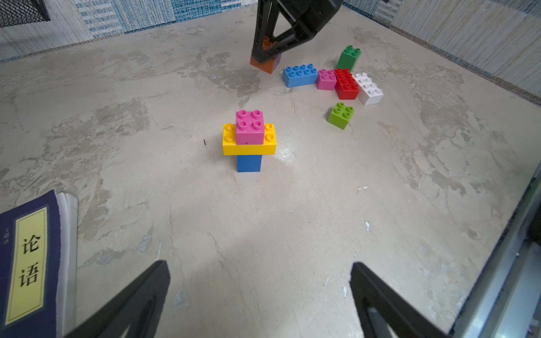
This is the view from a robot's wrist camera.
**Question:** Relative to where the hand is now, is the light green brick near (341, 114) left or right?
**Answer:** Pretty sure it's right.

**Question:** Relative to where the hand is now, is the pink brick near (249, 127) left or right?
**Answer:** Pretty sure it's left.

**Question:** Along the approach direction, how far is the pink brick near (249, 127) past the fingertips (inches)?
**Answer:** 5.4 inches or so.

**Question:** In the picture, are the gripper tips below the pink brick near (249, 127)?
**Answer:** Yes.

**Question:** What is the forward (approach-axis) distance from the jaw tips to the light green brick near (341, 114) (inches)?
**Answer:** Roughly 9.7 inches.

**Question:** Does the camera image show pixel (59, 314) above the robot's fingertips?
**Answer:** No.

